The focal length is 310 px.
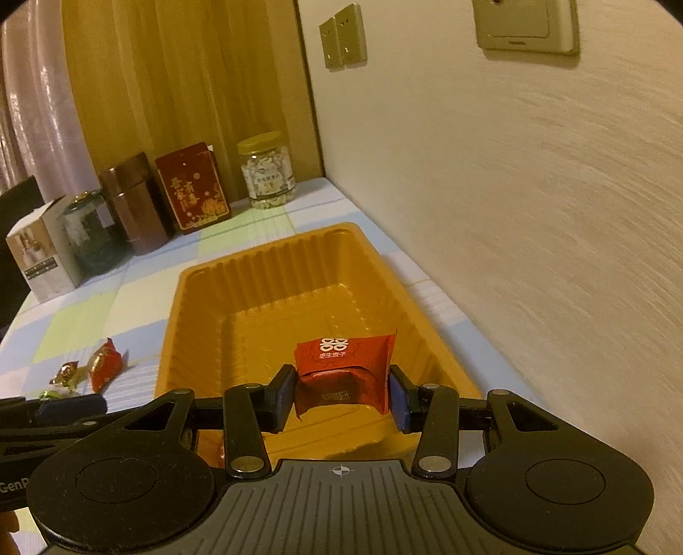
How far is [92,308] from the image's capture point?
44.9 centimetres

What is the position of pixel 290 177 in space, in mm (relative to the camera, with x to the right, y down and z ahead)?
(-97, -236, 601)

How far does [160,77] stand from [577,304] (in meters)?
0.743

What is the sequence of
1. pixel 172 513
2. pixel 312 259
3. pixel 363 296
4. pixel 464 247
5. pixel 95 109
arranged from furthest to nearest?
pixel 95 109 → pixel 312 259 → pixel 363 296 → pixel 464 247 → pixel 172 513

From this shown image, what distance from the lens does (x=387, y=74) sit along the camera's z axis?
29.5 centimetres

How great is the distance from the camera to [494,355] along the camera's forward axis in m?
0.270

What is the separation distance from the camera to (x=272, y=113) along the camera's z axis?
58.9 centimetres

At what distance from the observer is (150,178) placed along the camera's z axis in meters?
0.521

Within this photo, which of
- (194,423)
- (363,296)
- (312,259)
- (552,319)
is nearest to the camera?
(194,423)

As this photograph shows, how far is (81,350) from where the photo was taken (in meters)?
0.365

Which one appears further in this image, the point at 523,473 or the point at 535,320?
the point at 535,320

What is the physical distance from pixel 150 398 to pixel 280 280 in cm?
20.1

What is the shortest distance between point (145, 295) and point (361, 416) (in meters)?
0.395

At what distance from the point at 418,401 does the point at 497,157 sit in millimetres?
194

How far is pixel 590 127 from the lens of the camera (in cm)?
11.5

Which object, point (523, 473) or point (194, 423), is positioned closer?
point (523, 473)

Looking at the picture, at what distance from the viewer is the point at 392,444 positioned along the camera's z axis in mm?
217

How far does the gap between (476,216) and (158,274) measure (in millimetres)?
493

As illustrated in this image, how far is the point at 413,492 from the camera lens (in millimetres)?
50

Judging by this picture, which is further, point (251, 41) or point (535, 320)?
point (251, 41)

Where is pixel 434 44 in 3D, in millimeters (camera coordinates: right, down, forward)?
(81, -216, 202)

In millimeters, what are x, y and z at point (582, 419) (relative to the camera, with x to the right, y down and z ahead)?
(184, 93, 178)
